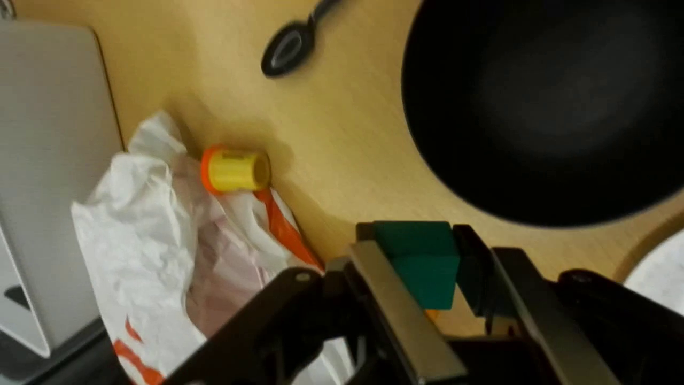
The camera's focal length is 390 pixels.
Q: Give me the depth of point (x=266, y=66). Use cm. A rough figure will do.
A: 35 centimeters
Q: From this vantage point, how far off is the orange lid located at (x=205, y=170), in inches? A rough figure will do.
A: 16 inches
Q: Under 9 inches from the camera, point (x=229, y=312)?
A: no
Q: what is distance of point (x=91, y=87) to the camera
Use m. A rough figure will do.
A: 0.46 meters
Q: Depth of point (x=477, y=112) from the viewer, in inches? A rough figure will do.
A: 11 inches
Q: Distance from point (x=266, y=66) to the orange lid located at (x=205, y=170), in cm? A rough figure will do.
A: 12 centimeters
